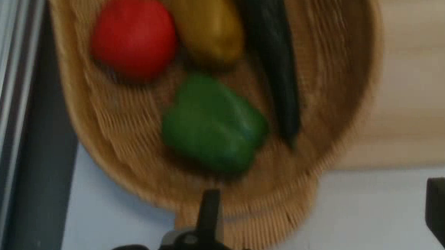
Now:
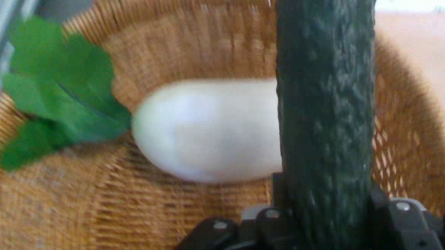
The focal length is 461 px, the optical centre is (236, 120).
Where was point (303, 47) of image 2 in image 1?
out of view
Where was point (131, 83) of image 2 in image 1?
out of view
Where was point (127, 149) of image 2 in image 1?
out of view
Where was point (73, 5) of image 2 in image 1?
out of view
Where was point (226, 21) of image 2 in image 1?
out of view
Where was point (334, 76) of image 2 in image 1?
out of view
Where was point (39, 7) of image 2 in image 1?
out of view
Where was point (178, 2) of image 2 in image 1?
out of view
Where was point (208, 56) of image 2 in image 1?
out of view
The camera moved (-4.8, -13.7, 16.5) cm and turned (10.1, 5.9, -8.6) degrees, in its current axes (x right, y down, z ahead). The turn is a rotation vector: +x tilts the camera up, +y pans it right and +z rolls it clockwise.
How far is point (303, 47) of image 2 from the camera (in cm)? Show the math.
Match in image 1: out of view, so can't triangulate
Estimated depth ≈ 13.2 cm
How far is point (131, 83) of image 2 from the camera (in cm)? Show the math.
Match in image 1: out of view, so can't triangulate
Estimated depth ≈ 31.3 cm
